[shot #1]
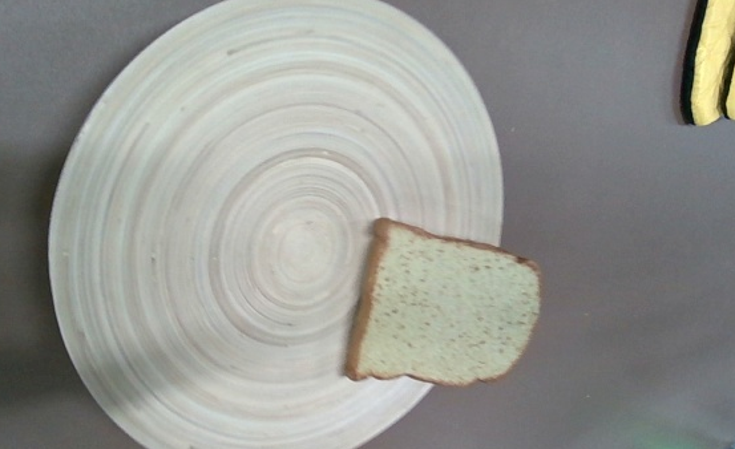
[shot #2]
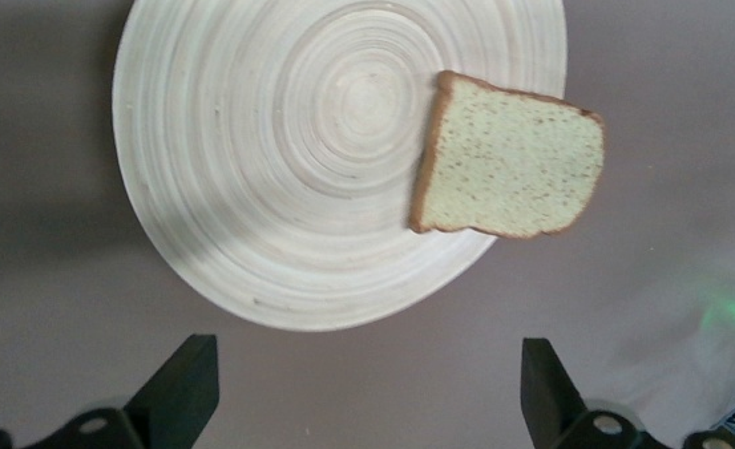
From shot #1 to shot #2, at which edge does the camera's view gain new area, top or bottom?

bottom

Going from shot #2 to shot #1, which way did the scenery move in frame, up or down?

down

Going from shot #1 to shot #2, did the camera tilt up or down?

down

